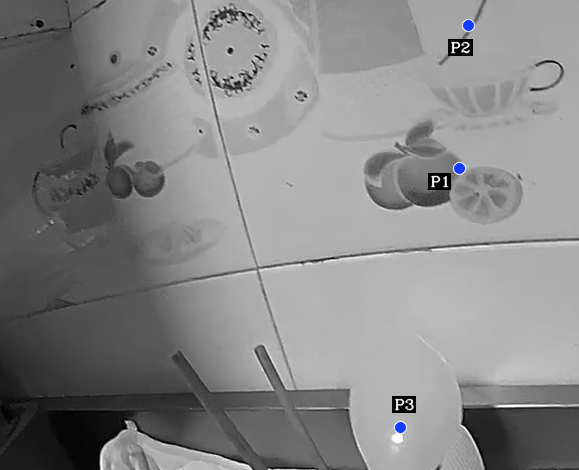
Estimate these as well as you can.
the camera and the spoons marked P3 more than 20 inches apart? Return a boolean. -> false
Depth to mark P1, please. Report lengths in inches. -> 12.6
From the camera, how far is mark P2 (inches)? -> 11.5
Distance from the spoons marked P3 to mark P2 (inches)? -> 9.6
